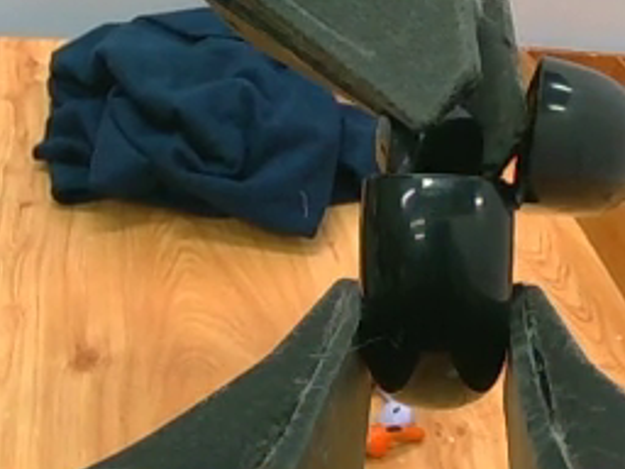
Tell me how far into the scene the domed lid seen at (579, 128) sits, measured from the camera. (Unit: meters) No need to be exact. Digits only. 0.12
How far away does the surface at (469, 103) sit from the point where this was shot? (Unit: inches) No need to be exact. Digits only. 5
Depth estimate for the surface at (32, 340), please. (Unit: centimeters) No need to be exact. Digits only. 47
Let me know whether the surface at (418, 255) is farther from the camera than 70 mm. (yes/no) yes
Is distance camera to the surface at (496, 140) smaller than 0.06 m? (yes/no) no
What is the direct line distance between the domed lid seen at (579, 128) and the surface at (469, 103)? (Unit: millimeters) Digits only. 22
